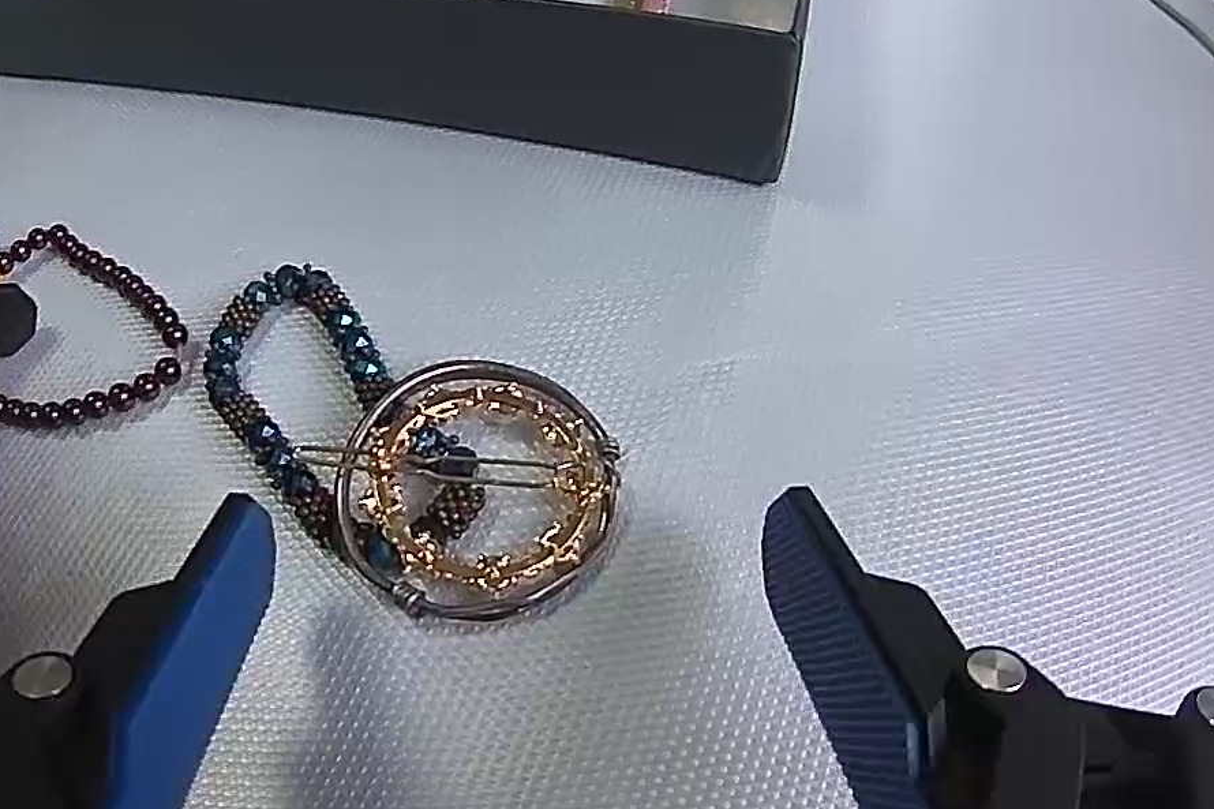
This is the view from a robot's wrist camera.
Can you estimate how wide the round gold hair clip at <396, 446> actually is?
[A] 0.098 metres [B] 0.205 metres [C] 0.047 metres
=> [C]
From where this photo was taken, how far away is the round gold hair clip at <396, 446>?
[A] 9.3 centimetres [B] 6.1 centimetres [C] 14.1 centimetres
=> [C]
